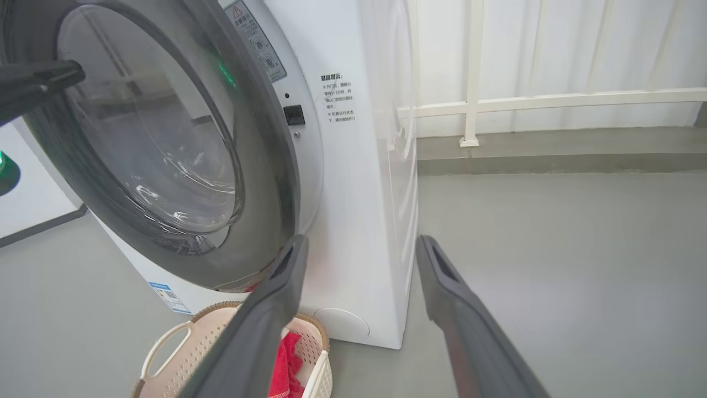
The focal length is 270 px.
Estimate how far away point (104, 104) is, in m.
0.402
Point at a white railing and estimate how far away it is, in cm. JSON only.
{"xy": [511, 105], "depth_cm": 108.9}
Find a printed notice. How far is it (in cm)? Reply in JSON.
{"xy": [337, 87], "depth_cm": 28.2}
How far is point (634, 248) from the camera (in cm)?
68.1
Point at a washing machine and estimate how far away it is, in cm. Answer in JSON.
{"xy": [234, 82], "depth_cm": 25.1}
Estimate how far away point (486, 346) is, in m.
0.063
